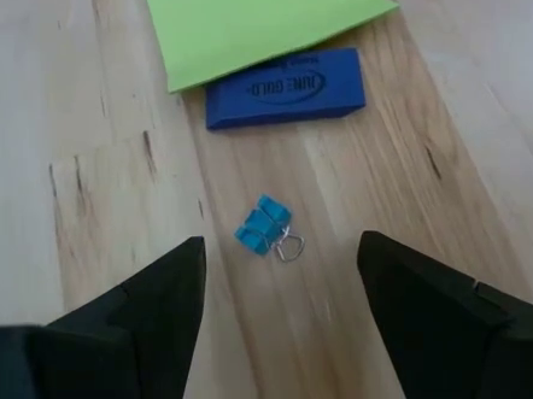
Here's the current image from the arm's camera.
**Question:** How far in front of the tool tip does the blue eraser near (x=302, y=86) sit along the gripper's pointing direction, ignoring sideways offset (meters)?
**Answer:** 0.015

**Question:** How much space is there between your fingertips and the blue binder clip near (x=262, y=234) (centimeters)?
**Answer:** 1.2

